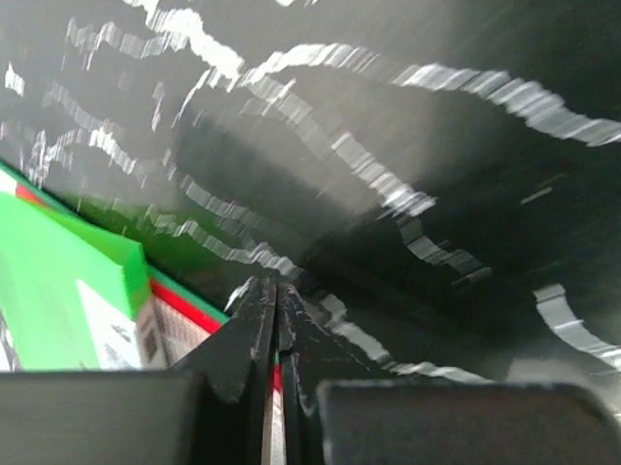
1. Quick one: depth of the spot at (74,19)? Give it in m. Number only.
0.167
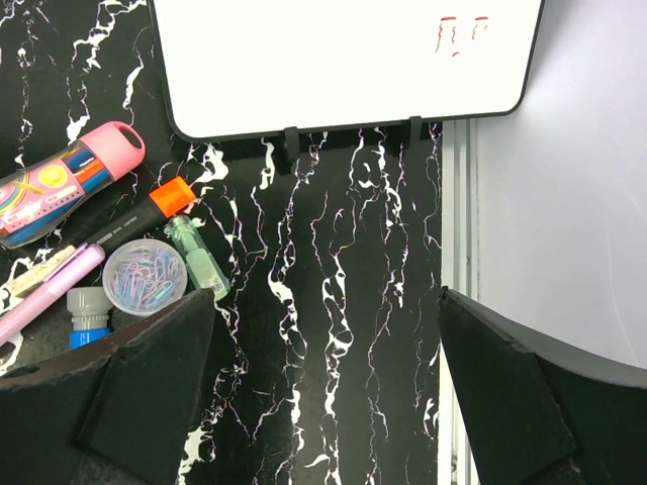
2. Quick one: depth of the spot at (136,155)? Give it in m. Number only.
0.341
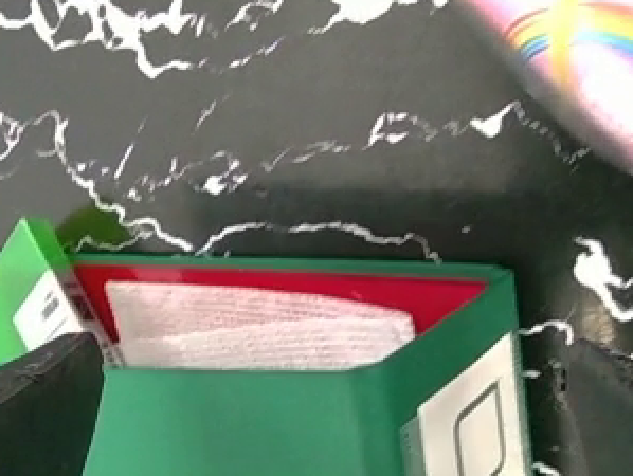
3. Quick one: depth of the spot at (11,206)? Give it in m. Number only.
0.359
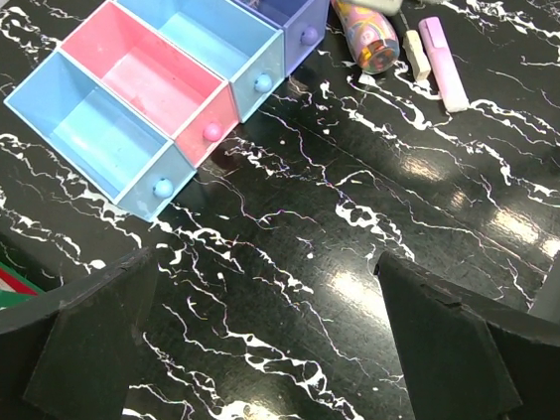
4. Quick one: depth of the spot at (132,184)? Give it in m. Number only.
0.328
